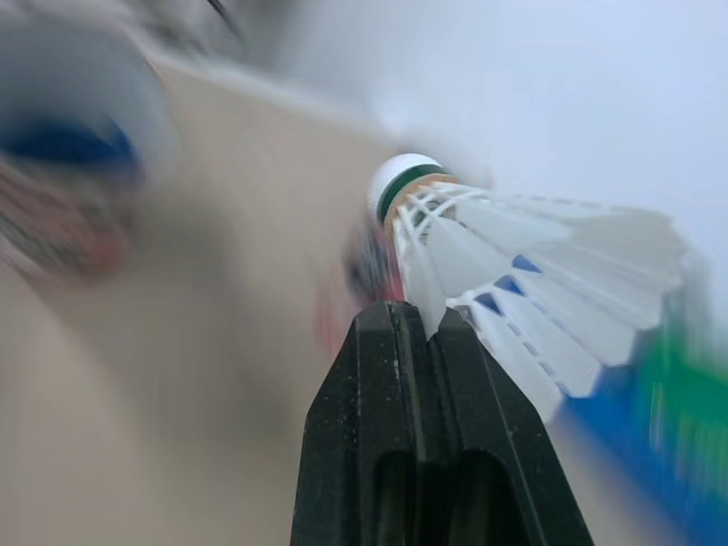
**Question:** For this image, determine the depth of the spot at (494, 382). (in centimetres)
**Answer:** 6.6 cm

**Question:** Depth estimate for the spot at (419, 399), please. (in centimetres)
**Answer:** 6.3 cm

**Question:** What is the depth value of the spot at (322, 458)? (in centimetres)
**Answer:** 5.7 cm

**Question:** What's the range from the camera to the spot at (87, 352)? (in centimetres)
**Answer:** 22.4 cm

**Question:** Distance of the spot at (334, 419) from the lens? (in centimetres)
**Answer:** 6.2 cm

**Question:** Camera distance of the spot at (466, 345)? (in centimetres)
**Answer:** 7.2 cm

**Question:** Between the spot at (322, 458) and the spot at (419, 399), how far is it? (in centimetres)
**Answer:** 1.6 cm

**Question:** distance from camera to the spot at (383, 410)? (in centimetres)
**Answer:** 6.0 cm

